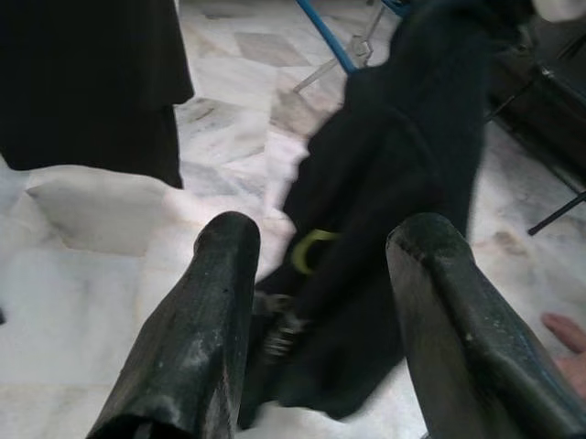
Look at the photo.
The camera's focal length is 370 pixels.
At what distance from the camera does the spot at x=69, y=391 appear (mm)? Just the number.
Answer:
695
Taking the spot at x=90, y=310 as the closer one, how much farther is the spot at x=204, y=143 (mm)? Just the number.
Answer:
400
Work out how far the spot at x=422, y=265 is from the camera's viewpoint. (Unit: mm) Just the number.
Answer:
81
what is distance of the spot at x=400, y=253 to the camera
(Unit: mm) Just the number.
Answer:
97
Is the spot at x=80, y=356 more than 1500 mm from where the picture was taken? (yes/no)
Answer:
No
